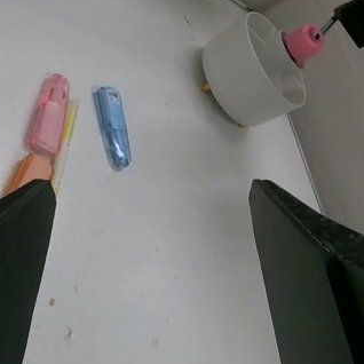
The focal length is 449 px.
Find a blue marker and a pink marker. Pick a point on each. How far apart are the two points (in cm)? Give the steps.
Blue marker: at (114, 127), depth ≈ 43.5 cm
Pink marker: at (47, 116), depth ≈ 37.7 cm
Difference across the image ≈ 5.0 cm
Depth difference = 43.5 - 37.7 = 5.8 cm
Distance = √(difference across the image² + depth difference²) = √(5.0² + 5.8²) = 7.7 cm
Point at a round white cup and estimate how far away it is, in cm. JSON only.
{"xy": [256, 69], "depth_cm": 56.5}
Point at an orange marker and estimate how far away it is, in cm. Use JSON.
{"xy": [29, 171], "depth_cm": 34.0}
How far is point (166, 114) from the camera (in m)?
0.534
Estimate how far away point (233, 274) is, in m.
0.503
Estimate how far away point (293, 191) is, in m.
0.720
